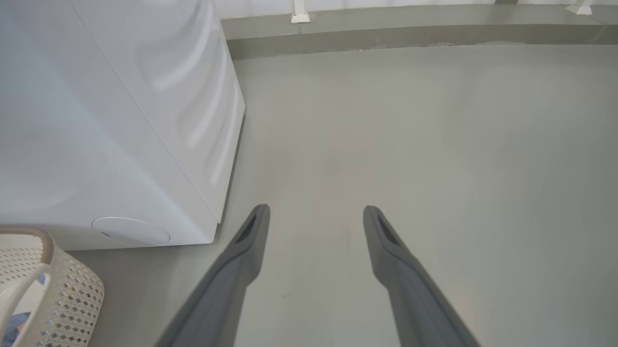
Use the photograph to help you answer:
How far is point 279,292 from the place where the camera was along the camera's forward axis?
0.35 m

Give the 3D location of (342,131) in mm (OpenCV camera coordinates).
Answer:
(77, -100, 564)

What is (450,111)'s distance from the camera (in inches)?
23.05

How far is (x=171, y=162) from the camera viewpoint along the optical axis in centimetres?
29.0

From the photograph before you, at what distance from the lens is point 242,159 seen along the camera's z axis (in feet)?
1.74

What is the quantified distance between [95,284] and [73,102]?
0.32 metres

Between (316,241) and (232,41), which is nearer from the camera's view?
(316,241)

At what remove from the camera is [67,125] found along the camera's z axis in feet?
0.63

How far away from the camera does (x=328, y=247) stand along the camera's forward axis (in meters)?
0.39

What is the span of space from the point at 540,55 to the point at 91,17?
1.12 metres

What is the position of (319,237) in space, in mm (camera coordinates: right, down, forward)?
(15, 110, 404)

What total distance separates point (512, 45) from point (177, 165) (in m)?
1.09

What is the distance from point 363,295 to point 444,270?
0.13 metres

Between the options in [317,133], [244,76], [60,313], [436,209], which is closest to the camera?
[60,313]

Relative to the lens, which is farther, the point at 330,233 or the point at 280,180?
the point at 280,180

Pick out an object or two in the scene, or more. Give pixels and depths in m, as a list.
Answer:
- low kerb [410, 34]: 0.779 m

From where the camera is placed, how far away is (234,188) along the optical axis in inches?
18.93

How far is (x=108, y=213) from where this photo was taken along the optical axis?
0.999ft
